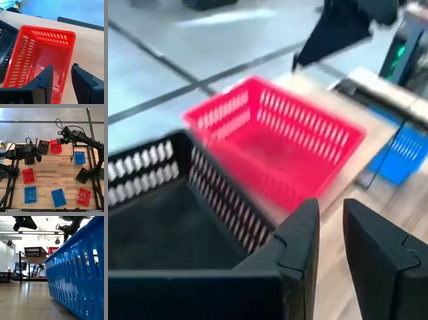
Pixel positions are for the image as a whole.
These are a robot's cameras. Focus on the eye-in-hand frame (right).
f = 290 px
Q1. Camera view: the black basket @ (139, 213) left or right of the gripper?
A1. left

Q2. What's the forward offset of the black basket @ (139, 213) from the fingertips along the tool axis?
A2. ~12.9 cm

